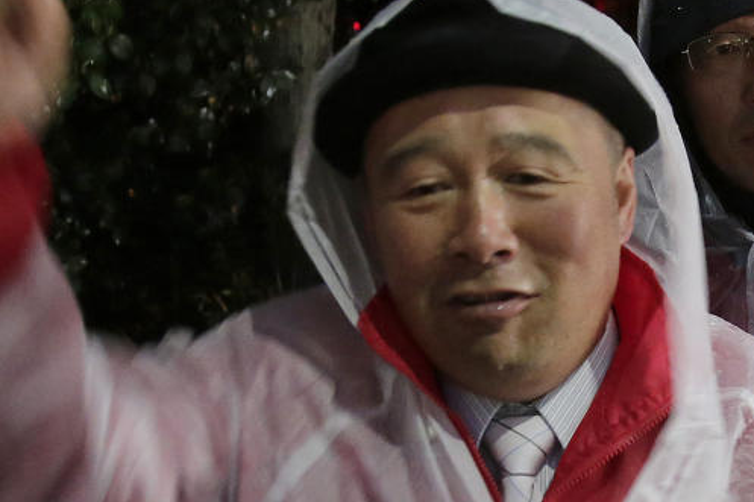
How far away does the eyeglasses sit from the point where this was shot?
Answer:
The eyeglasses sits about 1.67 metres away.
